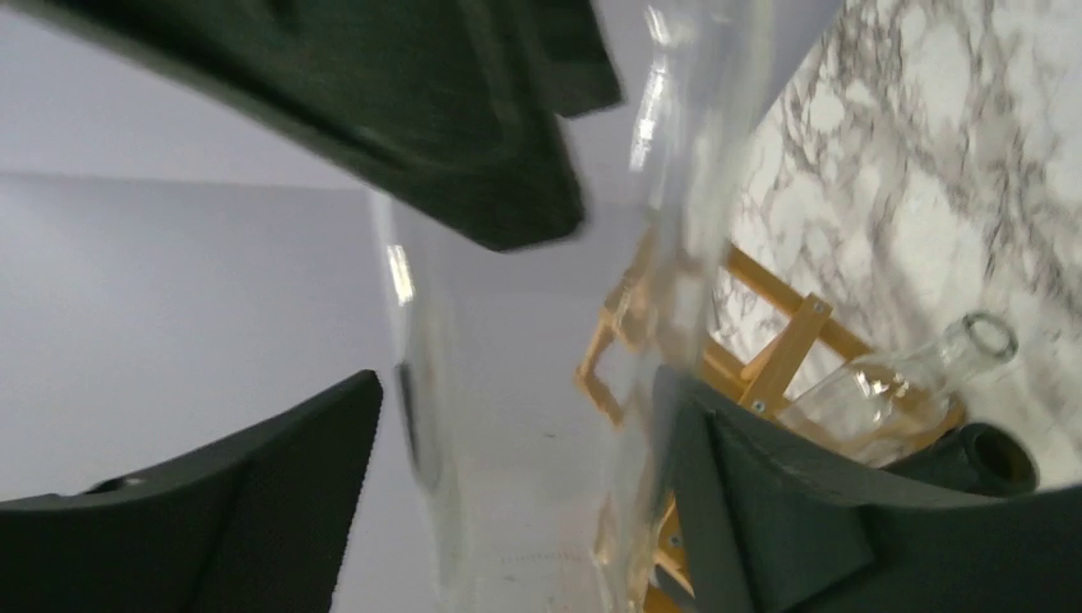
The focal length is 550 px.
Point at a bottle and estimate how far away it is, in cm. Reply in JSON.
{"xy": [877, 402], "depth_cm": 34.6}
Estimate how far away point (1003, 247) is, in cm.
35.1
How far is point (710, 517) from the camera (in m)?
0.107
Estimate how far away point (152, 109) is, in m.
0.602
